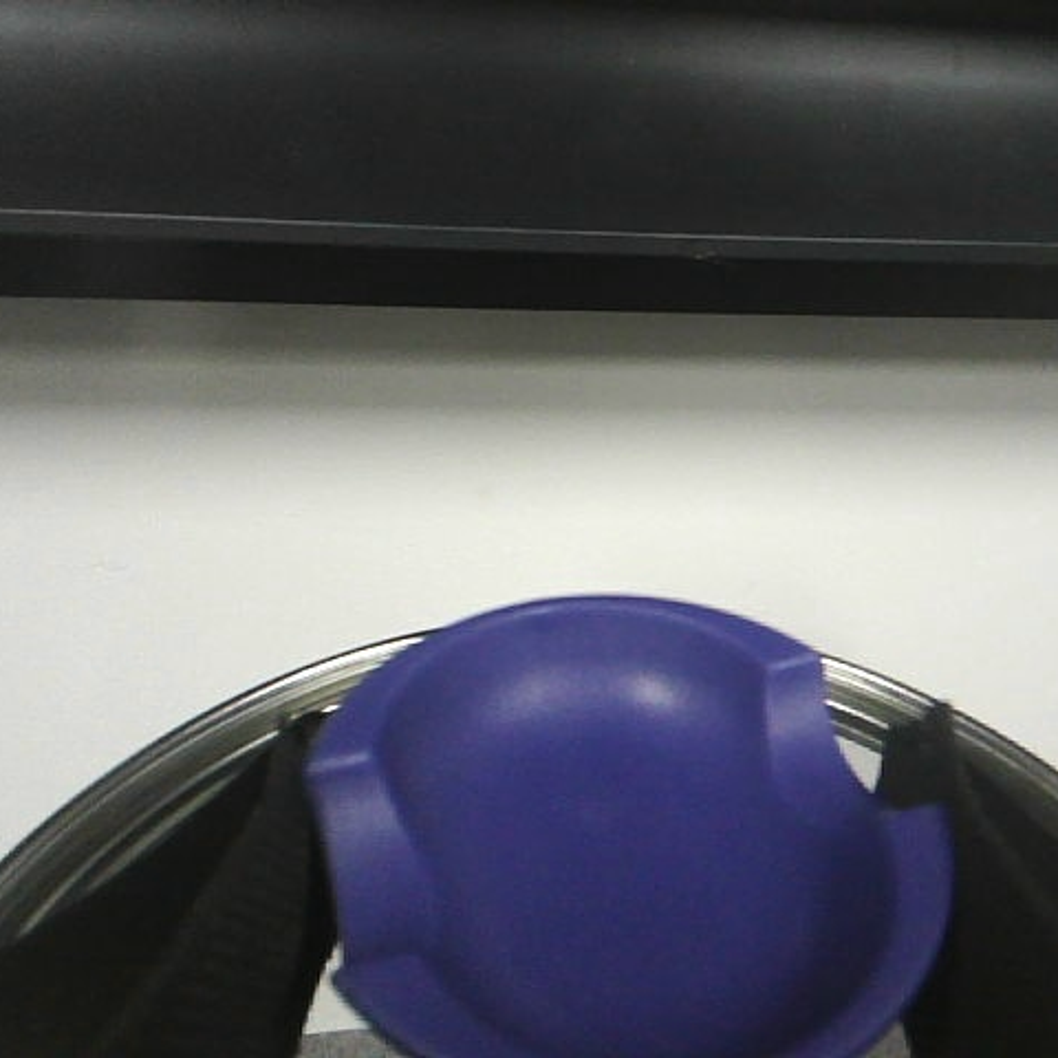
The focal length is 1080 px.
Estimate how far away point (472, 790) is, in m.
0.112
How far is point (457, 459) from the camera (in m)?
0.382
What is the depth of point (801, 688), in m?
0.115
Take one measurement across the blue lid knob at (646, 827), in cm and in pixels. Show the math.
Physical size ≈ 5.5 cm
Edges: (322, 827), (944, 827)
Apparent size = 944 - 322 = 622 px
